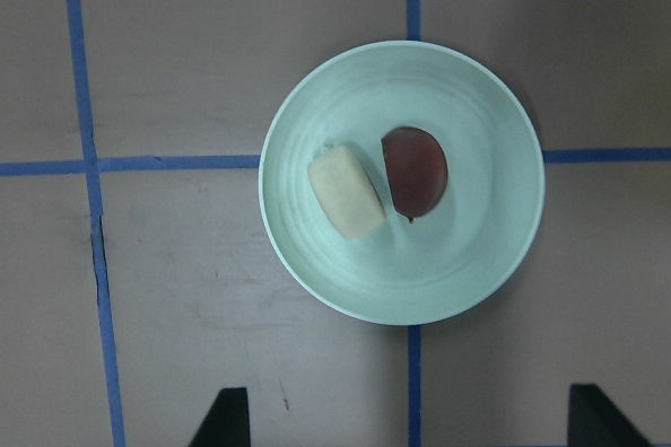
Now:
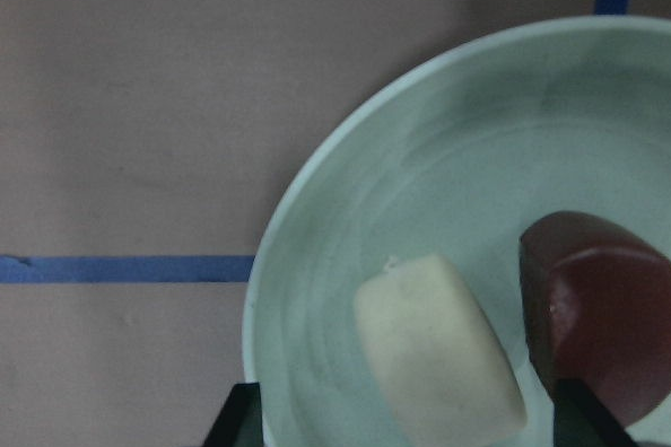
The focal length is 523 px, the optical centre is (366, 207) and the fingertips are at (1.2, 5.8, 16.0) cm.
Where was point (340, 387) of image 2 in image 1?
[303, 219]
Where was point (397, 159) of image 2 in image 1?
[326, 105]
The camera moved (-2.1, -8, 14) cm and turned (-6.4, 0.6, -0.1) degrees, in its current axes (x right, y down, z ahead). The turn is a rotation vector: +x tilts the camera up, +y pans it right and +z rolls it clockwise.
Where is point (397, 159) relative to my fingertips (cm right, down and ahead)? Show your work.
In image 1: (326, 105)
Lens distortion: small
Without the rotation = (326, 105) rotated by (6.4, -0.6, 0.1) degrees = (319, 43)
Parallax in y = 43 - 159 = -116 px
Pixels from centre = 43 - 207 = -164 px
Depth = (focal length × move down - pixels from centre × move ahead) / parallax = (523 × (-8) - (-164) × 14) / (-116) = (-4184 - (-2296)) / (-116) = -1888 / (-116) = 16.3 cm
Right of the camera = (x - centre x) × depth / focal length = (397 - 366) × 16.3 / 523 = 1.0 cm
Down from the camera = (y - centre y) × depth / focal length = (159 - 207) × 16.3 / 523 = -1.5 cm
Offset = (right, down, depth) - fingertips = (1.0, -1.5, 16.3) - (1.2, 5.8, 16.0) = (-0.2, -7.3, 0.3) cm
Between the fingers? no
